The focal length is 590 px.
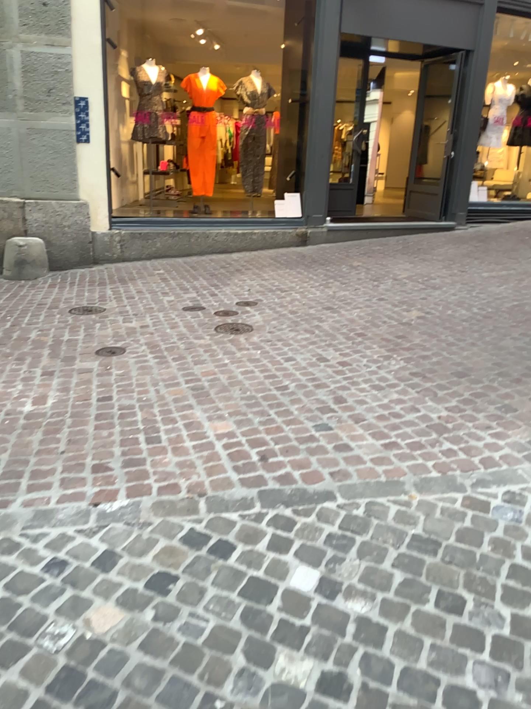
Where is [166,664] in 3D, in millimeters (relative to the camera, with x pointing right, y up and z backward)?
(-260, -838, -1546)

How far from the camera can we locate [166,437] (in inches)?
106

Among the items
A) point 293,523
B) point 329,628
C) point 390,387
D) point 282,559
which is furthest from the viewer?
point 390,387

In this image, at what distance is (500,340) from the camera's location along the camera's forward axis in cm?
394

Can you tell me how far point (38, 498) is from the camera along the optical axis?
7.29ft

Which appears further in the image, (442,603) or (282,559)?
(282,559)

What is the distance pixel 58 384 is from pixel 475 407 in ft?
7.46

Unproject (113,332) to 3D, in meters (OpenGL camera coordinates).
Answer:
(-1.11, 0.11, -4.29)

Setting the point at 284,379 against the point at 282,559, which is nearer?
the point at 282,559

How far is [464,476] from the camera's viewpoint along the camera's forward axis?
2377mm

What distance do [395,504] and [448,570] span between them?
36 cm

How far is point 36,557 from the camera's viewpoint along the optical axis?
75.2 inches

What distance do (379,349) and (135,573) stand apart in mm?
2397

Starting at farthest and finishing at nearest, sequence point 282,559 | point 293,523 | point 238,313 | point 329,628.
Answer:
point 238,313, point 293,523, point 282,559, point 329,628

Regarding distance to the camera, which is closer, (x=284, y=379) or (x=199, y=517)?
(x=199, y=517)

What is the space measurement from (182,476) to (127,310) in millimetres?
2760

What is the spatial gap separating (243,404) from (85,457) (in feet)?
2.82

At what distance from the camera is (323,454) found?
2.55 metres

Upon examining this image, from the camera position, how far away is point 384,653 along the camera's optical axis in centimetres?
158

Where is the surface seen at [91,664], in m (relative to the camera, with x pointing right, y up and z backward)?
(-0.46, -0.84, -1.55)

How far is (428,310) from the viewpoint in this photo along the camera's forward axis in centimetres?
467

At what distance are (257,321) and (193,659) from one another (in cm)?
309

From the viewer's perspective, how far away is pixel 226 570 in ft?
6.12
